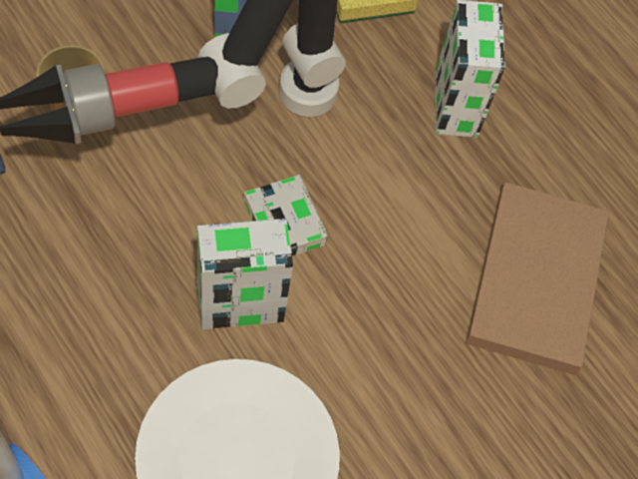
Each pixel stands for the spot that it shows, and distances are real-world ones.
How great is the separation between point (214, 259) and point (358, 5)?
509mm

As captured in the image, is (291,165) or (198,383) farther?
(291,165)

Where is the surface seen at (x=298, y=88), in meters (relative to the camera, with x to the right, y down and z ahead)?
(-0.027, -0.197, 1.527)

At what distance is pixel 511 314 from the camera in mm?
1411

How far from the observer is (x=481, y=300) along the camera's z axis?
1416 millimetres

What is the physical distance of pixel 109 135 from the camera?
150.9 centimetres

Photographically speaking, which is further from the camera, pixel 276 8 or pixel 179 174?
pixel 179 174

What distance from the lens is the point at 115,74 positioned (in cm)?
132.0

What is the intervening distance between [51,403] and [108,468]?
102 mm

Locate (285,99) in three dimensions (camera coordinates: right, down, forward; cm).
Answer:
(-4.4, -18.4, 153.7)

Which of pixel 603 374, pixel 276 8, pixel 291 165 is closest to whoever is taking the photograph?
pixel 276 8

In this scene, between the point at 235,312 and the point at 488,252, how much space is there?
326 millimetres

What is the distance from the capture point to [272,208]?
1451mm

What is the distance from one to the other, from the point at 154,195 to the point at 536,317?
0.50m

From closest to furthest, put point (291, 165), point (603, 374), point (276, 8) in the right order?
point (276, 8) → point (603, 374) → point (291, 165)

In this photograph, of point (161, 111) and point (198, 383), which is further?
point (161, 111)

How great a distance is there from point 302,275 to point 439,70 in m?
0.35

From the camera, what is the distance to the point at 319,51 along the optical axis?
1.45m

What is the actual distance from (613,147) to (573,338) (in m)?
0.31

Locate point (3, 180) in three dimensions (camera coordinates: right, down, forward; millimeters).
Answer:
(-395, -74, 1465)

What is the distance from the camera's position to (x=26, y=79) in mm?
1537

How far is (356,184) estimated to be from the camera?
1.51 meters

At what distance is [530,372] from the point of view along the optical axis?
4.623ft
